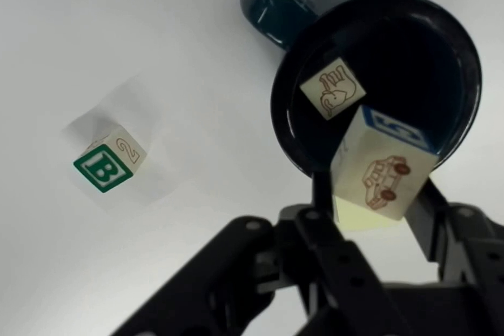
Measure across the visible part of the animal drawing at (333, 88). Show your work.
Real size ≈ 2.2 cm
Edges: (320, 100), (350, 76)
Apparent size = √((350 − 320)² + (100 − 76)²) = 38 px
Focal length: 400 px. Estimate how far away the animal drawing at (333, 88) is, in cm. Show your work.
Distance = focal length × real size / apparent size = 400 × 2.2 / 38 = 23.2 cm
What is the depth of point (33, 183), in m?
0.319
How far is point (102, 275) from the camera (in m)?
0.366
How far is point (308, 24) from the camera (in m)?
0.194
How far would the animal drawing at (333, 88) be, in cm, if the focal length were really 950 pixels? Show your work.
Distance = focal length × real size / apparent size = 950 × 2.2 / 38 = 55.0 cm
